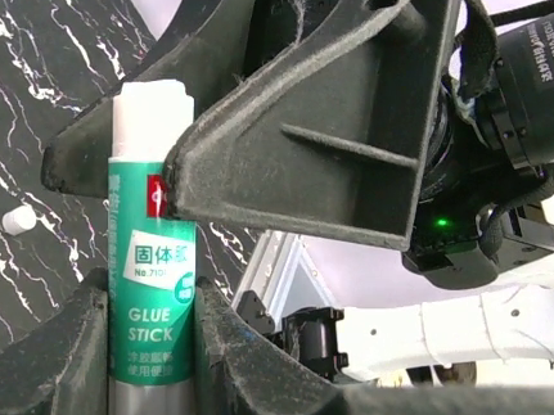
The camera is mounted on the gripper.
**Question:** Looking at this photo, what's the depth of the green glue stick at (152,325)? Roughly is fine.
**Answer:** ~4in

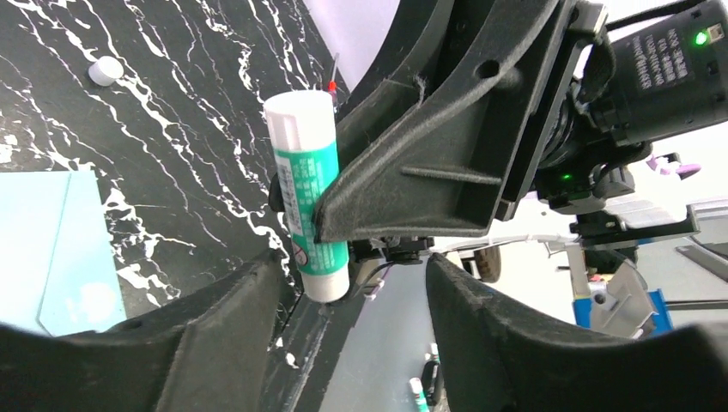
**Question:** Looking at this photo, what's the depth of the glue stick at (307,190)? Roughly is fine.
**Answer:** ~4in

